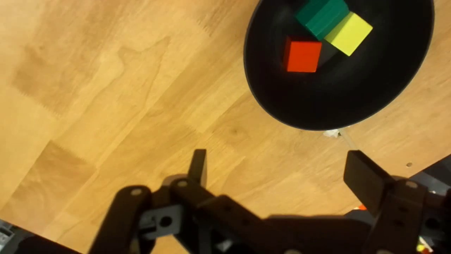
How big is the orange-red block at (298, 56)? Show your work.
True size ≈ 3.5 cm
Endpoints: (287, 56), (319, 57)
Size in the image = √((319 − 287)² + (57 − 56)²) = 32 px
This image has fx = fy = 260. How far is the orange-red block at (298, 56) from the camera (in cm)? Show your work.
Depth = focal length × true size ÷ size in the image = 260 × 3.5 ÷ 32 = 28.4 cm
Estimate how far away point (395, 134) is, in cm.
36.9
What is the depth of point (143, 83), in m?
0.327
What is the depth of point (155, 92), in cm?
33.3
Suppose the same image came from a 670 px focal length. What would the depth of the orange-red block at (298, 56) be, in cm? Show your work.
Depth = focal length × true size ÷ size in the image = 670 × 3.5 ÷ 32 = 73.3 cm
